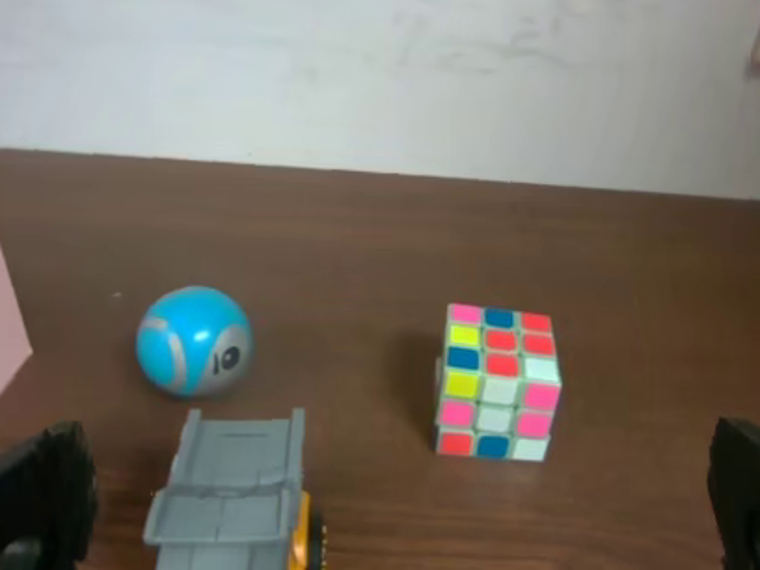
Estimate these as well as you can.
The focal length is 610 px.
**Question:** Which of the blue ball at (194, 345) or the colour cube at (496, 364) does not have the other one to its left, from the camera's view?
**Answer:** the blue ball

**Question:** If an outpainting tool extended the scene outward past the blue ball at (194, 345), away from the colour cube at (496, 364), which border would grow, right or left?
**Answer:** left

